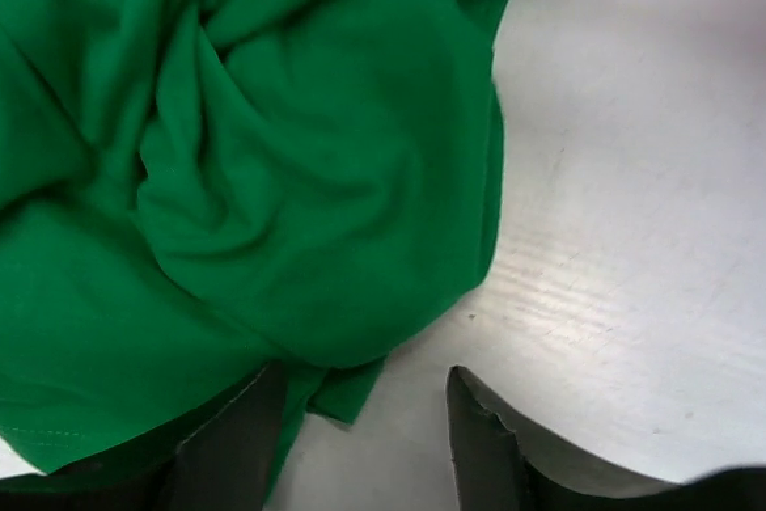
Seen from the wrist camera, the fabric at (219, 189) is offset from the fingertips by four centimetres left.
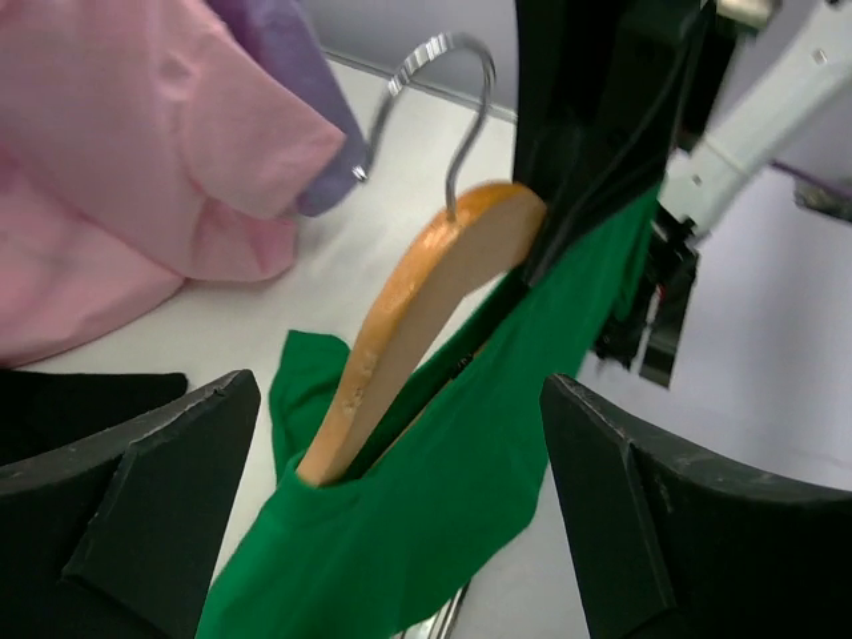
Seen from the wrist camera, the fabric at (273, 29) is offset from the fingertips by eleven centimetres left.
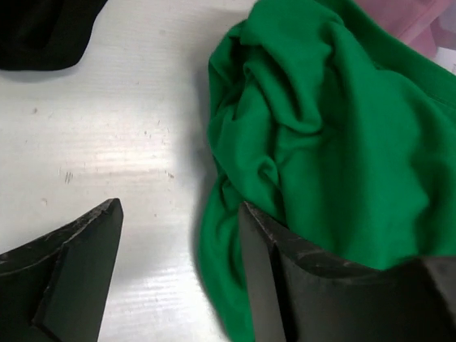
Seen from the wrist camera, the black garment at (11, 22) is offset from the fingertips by ten centimetres left.
